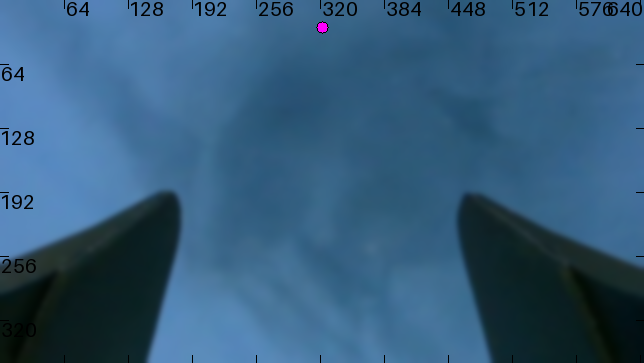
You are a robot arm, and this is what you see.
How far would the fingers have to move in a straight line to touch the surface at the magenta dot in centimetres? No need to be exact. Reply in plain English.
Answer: 6 centimetres, roughly.
